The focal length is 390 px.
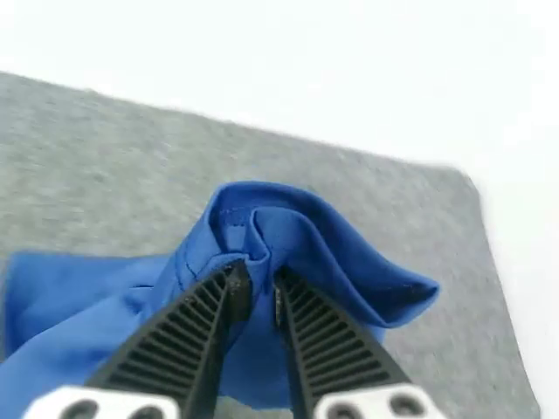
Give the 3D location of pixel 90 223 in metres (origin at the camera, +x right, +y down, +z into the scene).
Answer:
(-0.169, 0.011, 0.337)

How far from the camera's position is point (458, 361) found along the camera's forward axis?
417 mm

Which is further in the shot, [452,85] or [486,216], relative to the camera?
[486,216]

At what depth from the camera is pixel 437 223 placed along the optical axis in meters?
0.494

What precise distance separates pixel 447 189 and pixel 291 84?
26.7 centimetres

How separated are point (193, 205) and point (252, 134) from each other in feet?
0.380

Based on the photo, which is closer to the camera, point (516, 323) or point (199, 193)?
point (199, 193)

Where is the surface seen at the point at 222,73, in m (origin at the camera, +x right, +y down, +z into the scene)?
(-0.064, -0.132, 0.383)

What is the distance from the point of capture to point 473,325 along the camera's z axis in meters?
0.447

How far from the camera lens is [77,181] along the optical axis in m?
0.348

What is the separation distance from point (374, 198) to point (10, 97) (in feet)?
1.264

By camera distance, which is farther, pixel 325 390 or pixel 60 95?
pixel 60 95

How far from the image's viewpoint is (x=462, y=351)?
425 millimetres

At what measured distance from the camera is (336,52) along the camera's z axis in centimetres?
36.8

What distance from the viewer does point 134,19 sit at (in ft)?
1.077

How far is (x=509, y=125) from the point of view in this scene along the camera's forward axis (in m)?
0.482

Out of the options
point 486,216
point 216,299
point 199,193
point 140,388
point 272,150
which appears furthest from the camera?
point 486,216

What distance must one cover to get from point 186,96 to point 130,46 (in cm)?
7.1

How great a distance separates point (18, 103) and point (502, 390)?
56.0cm

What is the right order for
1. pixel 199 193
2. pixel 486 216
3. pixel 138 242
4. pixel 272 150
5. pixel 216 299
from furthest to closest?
pixel 486 216 > pixel 272 150 > pixel 199 193 > pixel 138 242 > pixel 216 299

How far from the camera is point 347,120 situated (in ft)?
1.489

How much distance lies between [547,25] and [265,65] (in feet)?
0.842

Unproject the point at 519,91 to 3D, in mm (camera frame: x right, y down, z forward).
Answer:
(249, -128, 427)
